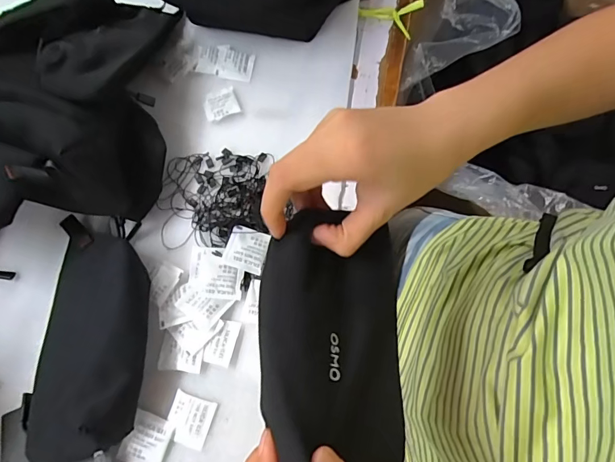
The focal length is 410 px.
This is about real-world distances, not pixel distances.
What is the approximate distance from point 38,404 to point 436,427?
334 millimetres

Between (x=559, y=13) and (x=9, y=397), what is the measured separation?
113.3 centimetres

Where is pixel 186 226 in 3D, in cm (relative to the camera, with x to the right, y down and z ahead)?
(-12.4, -0.5, 41.6)

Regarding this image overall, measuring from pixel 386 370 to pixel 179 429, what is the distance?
0.208 meters

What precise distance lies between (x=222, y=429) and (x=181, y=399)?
0.151ft

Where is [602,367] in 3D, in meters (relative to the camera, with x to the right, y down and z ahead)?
(0.177, 0.081, 0.242)

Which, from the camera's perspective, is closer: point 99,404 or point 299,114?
point 99,404

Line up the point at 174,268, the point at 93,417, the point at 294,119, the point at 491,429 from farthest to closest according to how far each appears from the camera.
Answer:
1. the point at 294,119
2. the point at 174,268
3. the point at 93,417
4. the point at 491,429

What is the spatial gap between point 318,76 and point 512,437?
40.1cm

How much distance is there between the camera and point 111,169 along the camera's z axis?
376mm

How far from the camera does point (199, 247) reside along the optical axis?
40.5cm

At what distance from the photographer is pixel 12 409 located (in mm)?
371

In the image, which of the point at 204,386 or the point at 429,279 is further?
the point at 429,279

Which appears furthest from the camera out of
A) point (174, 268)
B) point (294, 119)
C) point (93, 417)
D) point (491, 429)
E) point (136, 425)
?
point (294, 119)

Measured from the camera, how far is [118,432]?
1.101 ft

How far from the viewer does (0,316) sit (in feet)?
1.314

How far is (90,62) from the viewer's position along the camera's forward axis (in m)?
0.382

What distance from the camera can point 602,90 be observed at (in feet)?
1.008

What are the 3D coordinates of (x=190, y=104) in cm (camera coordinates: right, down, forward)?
(-13.5, -14.5, 46.6)

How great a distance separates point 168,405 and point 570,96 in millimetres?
416

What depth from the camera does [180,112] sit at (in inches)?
18.16

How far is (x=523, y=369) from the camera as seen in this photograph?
27.1 centimetres

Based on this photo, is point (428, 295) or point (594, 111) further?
point (428, 295)
